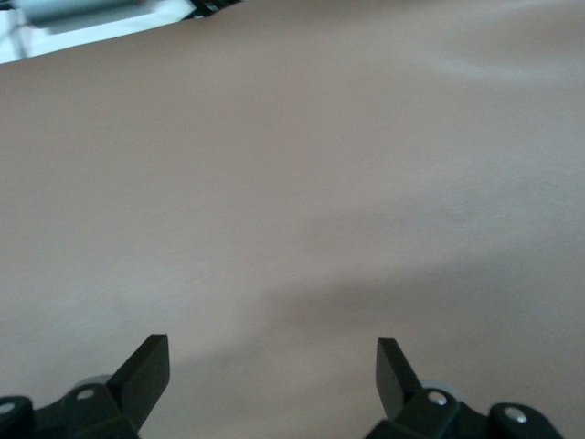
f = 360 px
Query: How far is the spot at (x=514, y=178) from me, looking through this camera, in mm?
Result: 291
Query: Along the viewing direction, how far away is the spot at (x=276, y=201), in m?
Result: 0.285
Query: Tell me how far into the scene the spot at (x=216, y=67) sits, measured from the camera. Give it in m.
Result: 0.295
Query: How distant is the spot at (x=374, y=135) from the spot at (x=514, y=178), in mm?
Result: 121
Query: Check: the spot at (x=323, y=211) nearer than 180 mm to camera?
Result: No.
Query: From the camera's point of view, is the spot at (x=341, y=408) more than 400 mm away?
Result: No.
